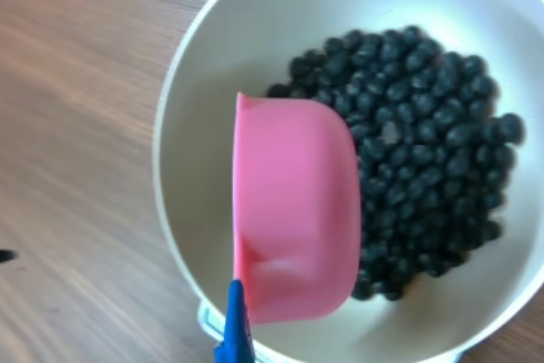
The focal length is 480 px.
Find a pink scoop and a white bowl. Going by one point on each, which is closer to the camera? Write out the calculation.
Pink scoop: at (295, 151), depth ≈ 13.4 cm
White bowl: at (482, 6), depth ≈ 17.3 cm
Compare the depths: 13.4 < 17.3
Closer: pink scoop
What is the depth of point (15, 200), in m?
0.469
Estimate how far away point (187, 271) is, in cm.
21.9
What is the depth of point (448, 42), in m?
0.205
